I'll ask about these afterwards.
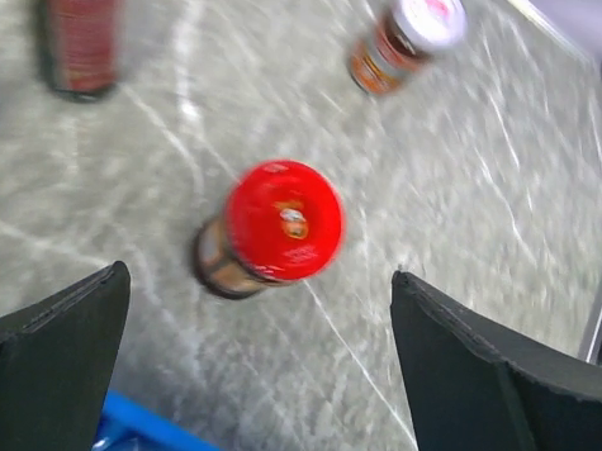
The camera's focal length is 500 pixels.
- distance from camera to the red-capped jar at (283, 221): 0.260 m.
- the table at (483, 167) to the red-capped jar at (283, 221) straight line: 0.316 m.
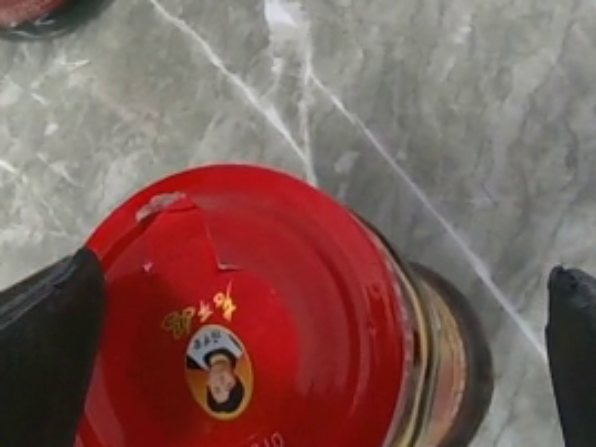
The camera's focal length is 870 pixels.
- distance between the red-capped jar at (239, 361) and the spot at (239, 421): 0.010 m.
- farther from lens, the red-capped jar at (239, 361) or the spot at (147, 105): The spot at (147, 105).
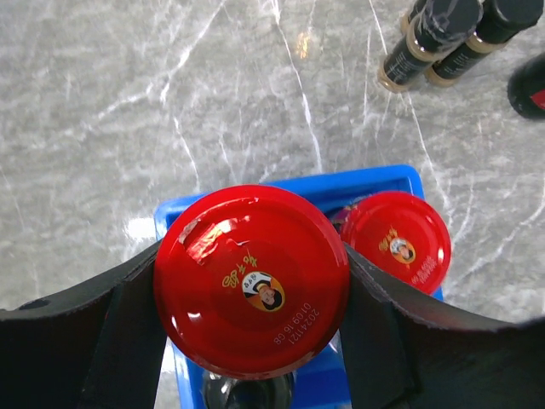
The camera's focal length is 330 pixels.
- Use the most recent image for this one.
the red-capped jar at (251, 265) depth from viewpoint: 0.108 m.
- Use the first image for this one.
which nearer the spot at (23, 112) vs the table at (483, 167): The spot at (23, 112).
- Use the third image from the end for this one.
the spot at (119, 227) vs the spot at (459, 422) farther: The spot at (119, 227).
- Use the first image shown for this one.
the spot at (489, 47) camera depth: 0.550 m.
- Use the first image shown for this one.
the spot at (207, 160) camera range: 0.397 m.
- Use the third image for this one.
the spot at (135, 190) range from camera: 0.324 m.
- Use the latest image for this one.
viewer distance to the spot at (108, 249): 0.319 m.
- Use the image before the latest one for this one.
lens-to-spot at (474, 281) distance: 0.281 m.
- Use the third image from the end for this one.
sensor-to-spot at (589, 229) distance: 0.542 m.
